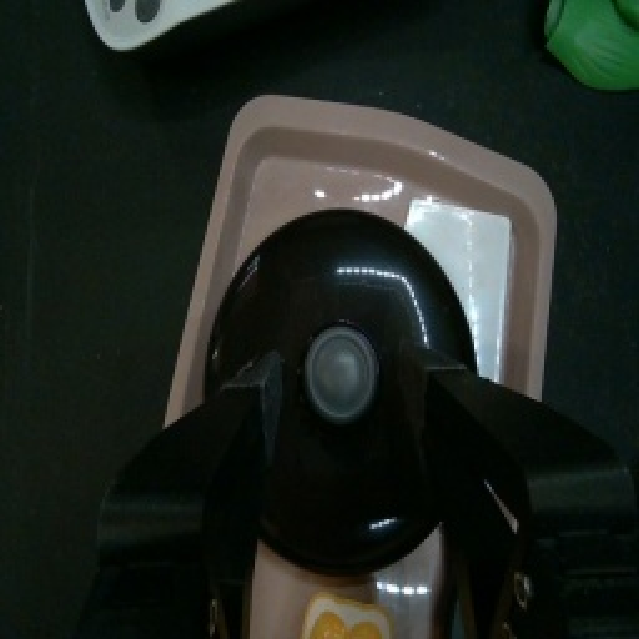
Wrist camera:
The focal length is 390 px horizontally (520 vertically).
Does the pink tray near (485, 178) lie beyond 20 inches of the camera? no
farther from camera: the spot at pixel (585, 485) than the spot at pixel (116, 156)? no
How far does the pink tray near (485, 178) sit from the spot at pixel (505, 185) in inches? 0.4 inches
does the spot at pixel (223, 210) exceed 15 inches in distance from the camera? no
